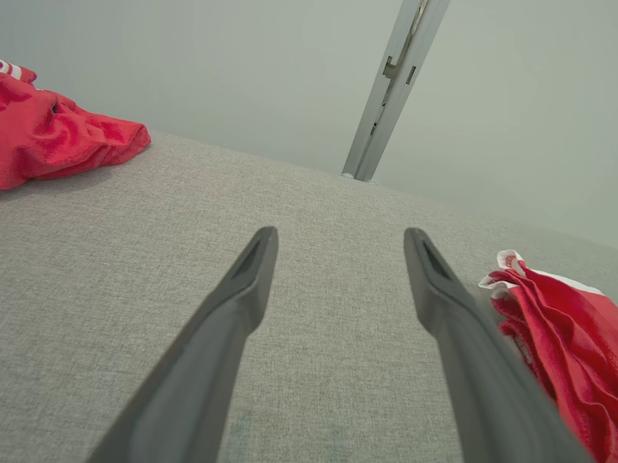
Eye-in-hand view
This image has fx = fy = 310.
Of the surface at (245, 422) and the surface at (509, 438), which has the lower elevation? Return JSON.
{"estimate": "surface at (245, 422)"}
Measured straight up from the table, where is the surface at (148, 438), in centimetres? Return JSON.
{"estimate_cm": 11.1}
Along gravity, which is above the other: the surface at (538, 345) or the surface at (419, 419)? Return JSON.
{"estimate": "surface at (538, 345)"}
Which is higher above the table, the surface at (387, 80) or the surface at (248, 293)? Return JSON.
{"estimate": "surface at (248, 293)"}
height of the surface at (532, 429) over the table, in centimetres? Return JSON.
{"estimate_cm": 12.9}
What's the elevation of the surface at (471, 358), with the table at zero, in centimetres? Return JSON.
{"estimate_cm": 12.5}
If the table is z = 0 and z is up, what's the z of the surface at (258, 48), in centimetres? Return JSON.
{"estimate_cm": 5.8}
